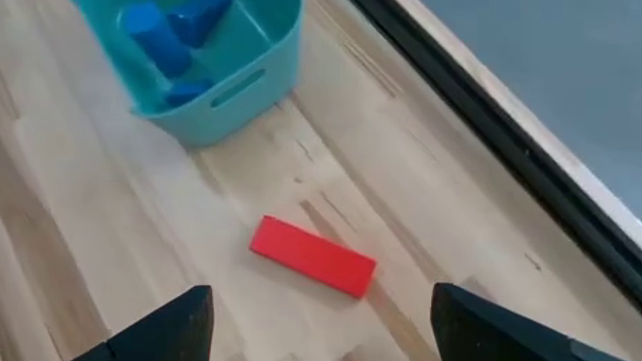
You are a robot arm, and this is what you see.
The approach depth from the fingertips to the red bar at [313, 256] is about 20cm.
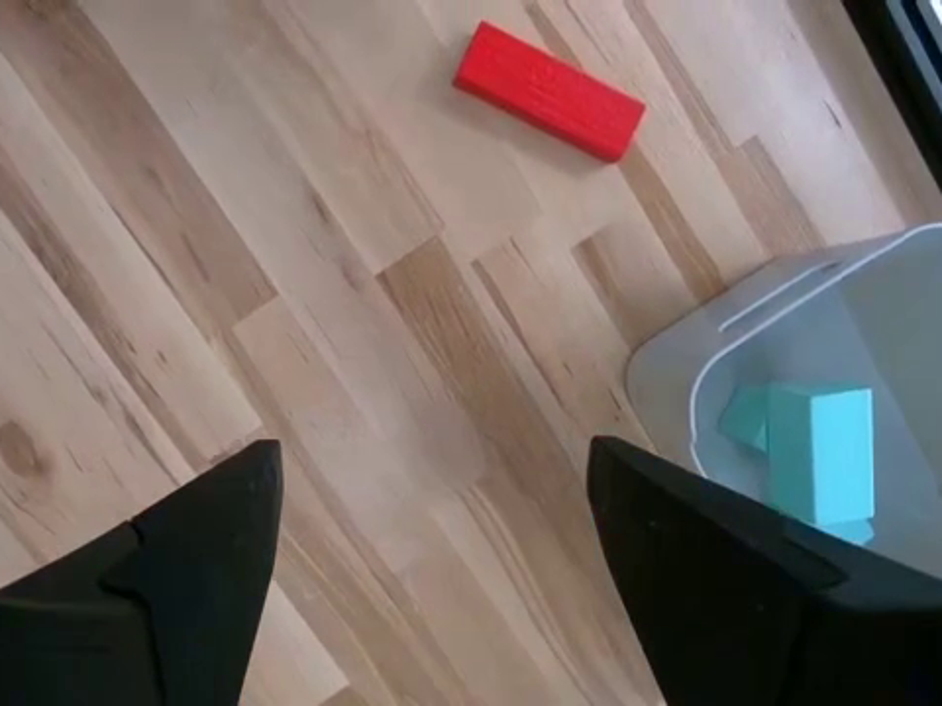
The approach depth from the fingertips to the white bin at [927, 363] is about 20cm.
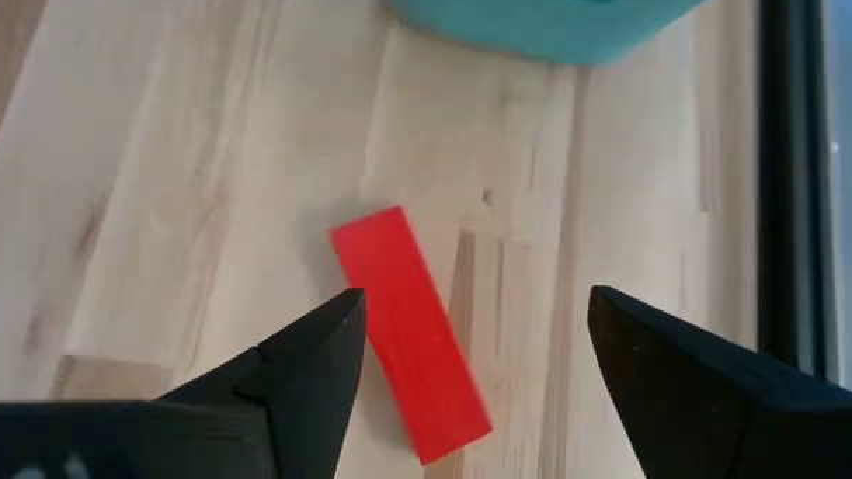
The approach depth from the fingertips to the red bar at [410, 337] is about 5cm.
